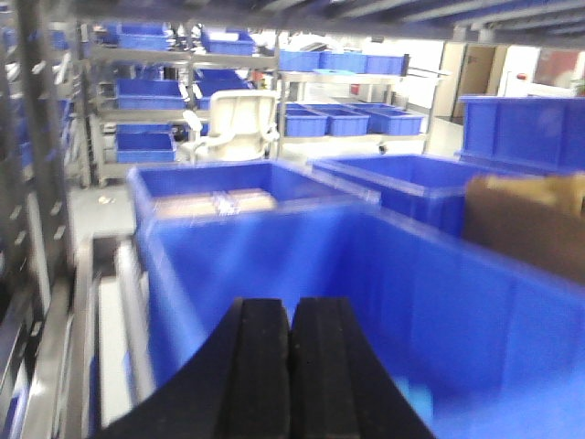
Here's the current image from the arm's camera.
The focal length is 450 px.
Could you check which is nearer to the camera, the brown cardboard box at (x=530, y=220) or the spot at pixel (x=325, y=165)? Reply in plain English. Comparing the brown cardboard box at (x=530, y=220) and the spot at pixel (x=325, y=165), the smaller distance from the camera belongs to the brown cardboard box at (x=530, y=220).
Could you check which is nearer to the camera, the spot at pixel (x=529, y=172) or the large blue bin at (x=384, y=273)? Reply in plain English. Comparing the spot at pixel (x=529, y=172) and the large blue bin at (x=384, y=273), the smaller distance from the camera belongs to the large blue bin at (x=384, y=273).
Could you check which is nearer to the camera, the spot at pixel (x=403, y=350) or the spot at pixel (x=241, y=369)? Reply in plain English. Comparing the spot at pixel (x=403, y=350) and the spot at pixel (x=241, y=369), the smaller distance from the camera belongs to the spot at pixel (x=241, y=369).
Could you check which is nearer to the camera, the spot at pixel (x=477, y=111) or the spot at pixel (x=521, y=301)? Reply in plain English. Comparing the spot at pixel (x=477, y=111) and the spot at pixel (x=521, y=301), the smaller distance from the camera belongs to the spot at pixel (x=521, y=301).
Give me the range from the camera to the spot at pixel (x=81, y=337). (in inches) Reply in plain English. The depth of the spot at pixel (x=81, y=337) is 26.4 inches.
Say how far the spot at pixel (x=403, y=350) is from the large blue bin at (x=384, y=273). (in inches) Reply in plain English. Taking depth into account, the spot at pixel (x=403, y=350) and the large blue bin at (x=384, y=273) are 4.0 inches apart.
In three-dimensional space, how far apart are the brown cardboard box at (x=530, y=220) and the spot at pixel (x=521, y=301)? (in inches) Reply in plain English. In the real scene, the brown cardboard box at (x=530, y=220) and the spot at pixel (x=521, y=301) are separated by 9.2 inches, point to point.
